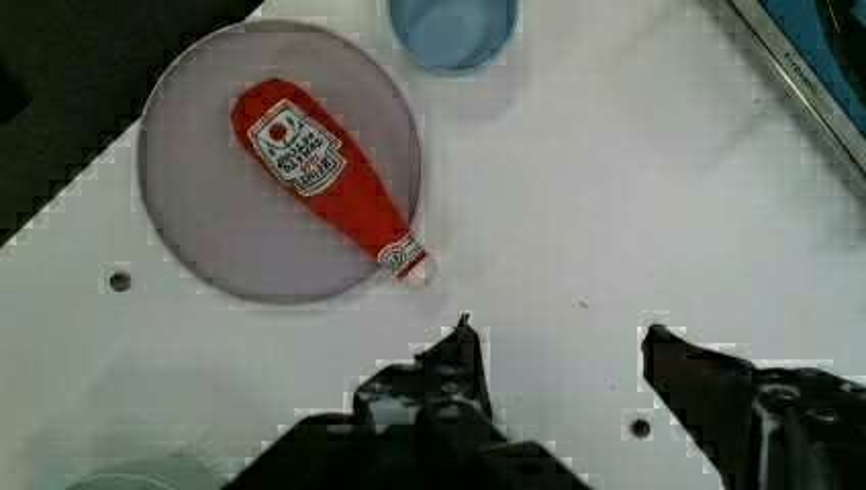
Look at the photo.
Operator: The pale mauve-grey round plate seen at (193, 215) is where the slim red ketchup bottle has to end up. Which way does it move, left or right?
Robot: left
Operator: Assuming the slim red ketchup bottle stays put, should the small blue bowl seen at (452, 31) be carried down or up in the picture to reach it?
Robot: down
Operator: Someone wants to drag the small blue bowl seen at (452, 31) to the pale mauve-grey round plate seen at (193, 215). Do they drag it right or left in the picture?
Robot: left
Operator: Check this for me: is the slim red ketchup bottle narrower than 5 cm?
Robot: no
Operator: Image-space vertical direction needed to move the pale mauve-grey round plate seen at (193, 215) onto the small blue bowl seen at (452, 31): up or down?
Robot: up
